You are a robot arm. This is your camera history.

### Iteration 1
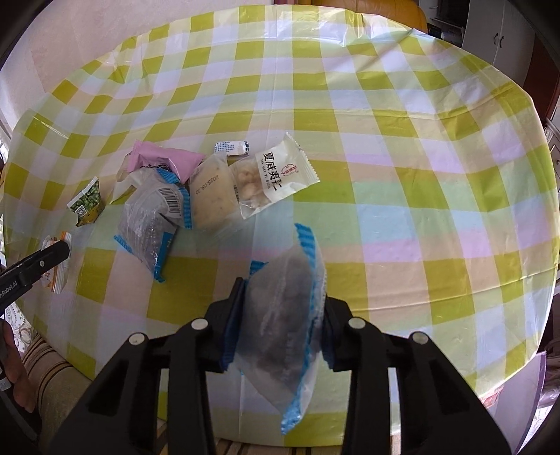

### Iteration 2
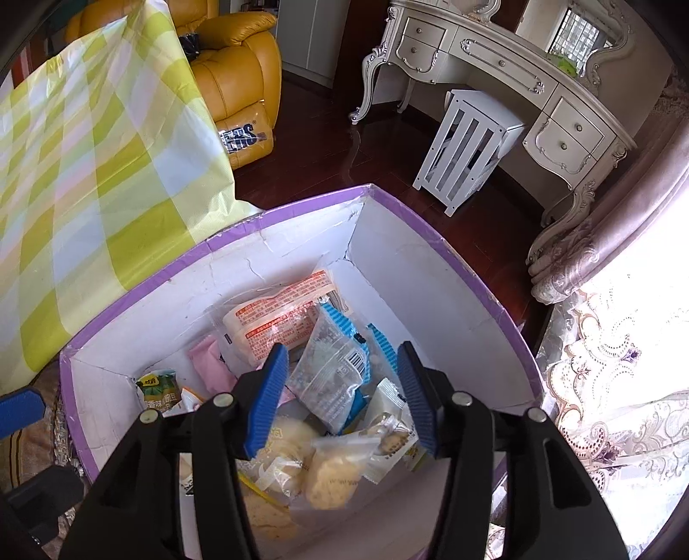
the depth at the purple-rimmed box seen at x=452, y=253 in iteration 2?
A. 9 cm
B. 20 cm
B
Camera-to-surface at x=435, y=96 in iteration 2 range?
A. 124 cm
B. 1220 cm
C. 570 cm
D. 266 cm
A
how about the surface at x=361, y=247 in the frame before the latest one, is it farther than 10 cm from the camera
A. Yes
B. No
A
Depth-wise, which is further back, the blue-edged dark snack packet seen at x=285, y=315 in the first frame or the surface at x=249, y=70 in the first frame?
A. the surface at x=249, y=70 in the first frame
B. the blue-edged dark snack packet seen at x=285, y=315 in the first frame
A
